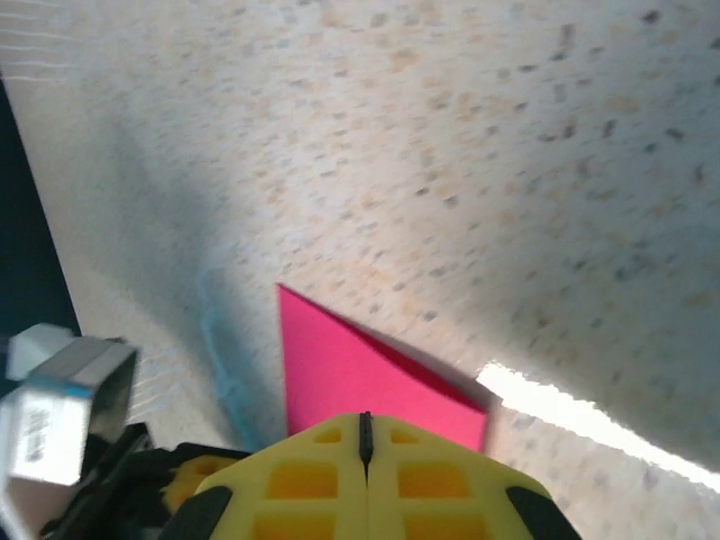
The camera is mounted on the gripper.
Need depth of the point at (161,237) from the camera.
Approximately 25.5 cm

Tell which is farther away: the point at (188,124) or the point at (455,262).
The point at (188,124)

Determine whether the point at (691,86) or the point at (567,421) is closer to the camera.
The point at (691,86)

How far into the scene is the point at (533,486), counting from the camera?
Approximately 6.2 cm

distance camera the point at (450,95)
Approximately 9.3 cm

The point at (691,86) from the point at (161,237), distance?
Approximately 25.3 cm

